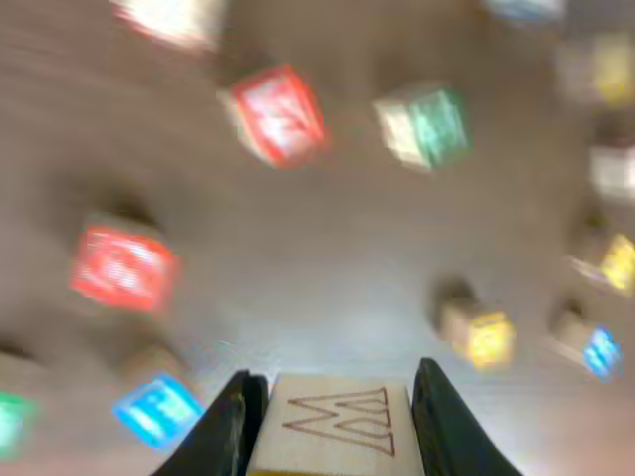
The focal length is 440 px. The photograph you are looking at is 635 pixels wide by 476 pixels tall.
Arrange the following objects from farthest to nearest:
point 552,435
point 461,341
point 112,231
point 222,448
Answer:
point 552,435, point 461,341, point 112,231, point 222,448

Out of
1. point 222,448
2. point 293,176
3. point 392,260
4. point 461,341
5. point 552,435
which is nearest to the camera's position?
point 222,448

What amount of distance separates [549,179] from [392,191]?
13.7cm

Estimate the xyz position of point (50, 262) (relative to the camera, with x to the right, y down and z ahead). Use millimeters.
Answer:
(-125, 11, 204)

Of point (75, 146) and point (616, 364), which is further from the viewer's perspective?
point (616, 364)

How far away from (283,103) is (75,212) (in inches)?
4.28

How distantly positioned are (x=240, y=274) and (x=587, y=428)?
1.379 ft

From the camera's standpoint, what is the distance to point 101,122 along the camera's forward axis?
0.646ft

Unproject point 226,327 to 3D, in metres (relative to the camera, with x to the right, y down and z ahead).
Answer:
(-0.052, 0.051, 0.250)

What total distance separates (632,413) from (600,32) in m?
0.413

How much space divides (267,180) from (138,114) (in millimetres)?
70

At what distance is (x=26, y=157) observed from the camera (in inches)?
7.46

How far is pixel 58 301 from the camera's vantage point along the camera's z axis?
21.0cm

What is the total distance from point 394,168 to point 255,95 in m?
0.105

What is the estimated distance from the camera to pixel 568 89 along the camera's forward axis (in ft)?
0.987

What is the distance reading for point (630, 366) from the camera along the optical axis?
0.444 meters

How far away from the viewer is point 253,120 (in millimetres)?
194

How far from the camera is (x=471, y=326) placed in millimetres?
295

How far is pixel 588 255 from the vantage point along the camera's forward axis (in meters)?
0.351

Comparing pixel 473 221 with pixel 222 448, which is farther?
pixel 473 221

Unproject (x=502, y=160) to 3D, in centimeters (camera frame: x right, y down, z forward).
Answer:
(12.7, -5.4, 29.7)

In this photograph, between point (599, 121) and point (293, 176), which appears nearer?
point (293, 176)

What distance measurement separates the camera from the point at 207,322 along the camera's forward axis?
0.801 ft
